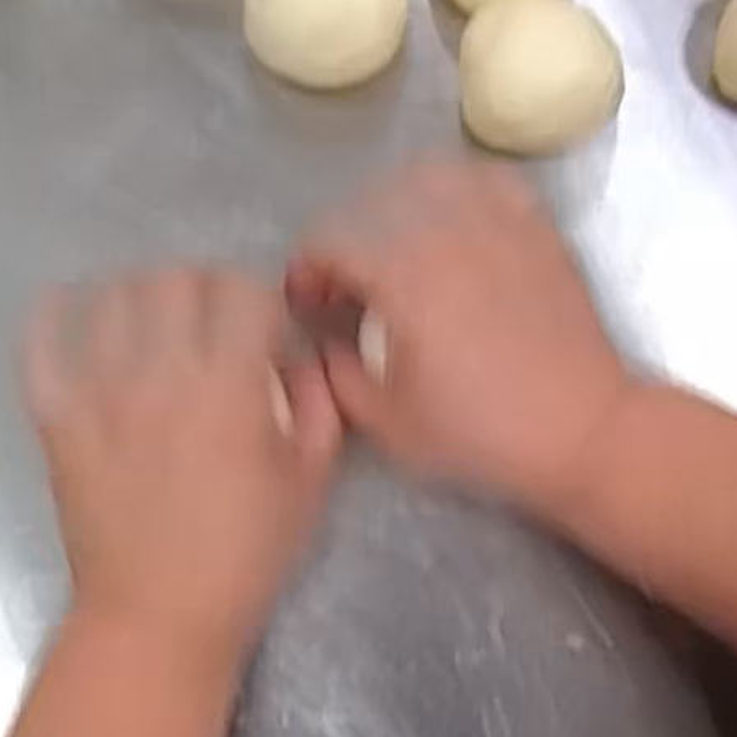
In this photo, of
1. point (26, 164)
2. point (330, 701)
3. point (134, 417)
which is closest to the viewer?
point (134, 417)

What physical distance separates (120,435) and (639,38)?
25.5 cm

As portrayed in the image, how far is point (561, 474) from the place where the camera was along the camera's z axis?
14.63 inches

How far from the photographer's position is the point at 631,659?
41.5 cm

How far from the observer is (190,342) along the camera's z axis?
1.264 feet

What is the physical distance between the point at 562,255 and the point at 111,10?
20.8 centimetres

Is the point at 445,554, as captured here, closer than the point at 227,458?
No

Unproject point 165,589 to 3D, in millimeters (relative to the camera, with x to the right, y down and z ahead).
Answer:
(-62, 67, 370)

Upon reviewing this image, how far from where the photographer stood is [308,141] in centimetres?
46.5

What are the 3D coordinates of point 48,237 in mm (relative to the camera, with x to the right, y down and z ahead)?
(-121, -49, 455)

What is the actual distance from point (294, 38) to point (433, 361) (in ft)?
0.470

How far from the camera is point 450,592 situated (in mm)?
427

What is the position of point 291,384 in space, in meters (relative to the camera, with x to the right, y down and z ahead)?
(-0.027, 0.006, 0.419)

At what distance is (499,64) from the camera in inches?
16.89

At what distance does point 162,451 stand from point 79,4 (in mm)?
204

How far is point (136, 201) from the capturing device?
1.507 feet

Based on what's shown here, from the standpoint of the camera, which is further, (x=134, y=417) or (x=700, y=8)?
(x=700, y=8)

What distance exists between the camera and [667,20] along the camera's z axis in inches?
18.53

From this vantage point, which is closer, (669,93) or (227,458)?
(227,458)

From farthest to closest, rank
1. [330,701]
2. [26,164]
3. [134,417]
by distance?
[26,164] > [330,701] > [134,417]

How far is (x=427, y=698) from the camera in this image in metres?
0.419

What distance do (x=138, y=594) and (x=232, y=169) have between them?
0.573 ft

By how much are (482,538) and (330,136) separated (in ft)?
0.536
